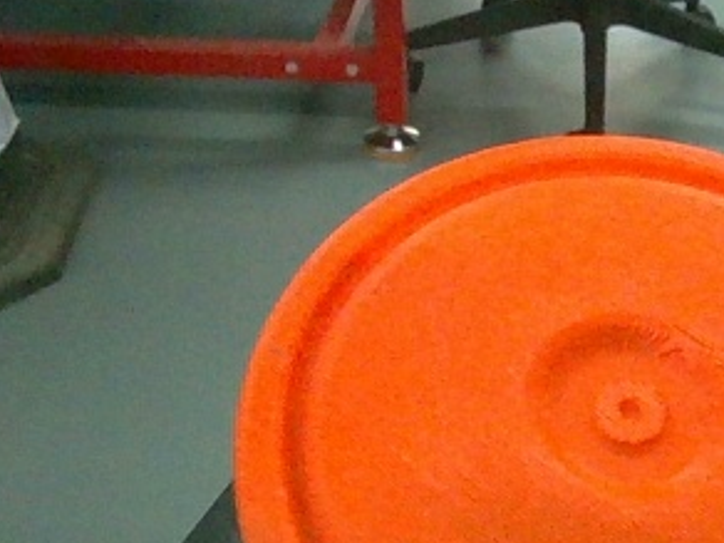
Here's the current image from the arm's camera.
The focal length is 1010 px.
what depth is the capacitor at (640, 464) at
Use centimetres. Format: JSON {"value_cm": 6.3}
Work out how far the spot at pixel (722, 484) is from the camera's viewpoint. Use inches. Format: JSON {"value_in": 2.4}
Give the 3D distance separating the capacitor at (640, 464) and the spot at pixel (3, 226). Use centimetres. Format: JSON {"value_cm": 121.8}
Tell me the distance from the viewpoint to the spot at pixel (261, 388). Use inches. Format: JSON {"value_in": 2.6}
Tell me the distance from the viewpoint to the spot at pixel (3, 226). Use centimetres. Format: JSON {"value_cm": 120.1}
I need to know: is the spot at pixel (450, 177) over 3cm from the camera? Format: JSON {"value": true}
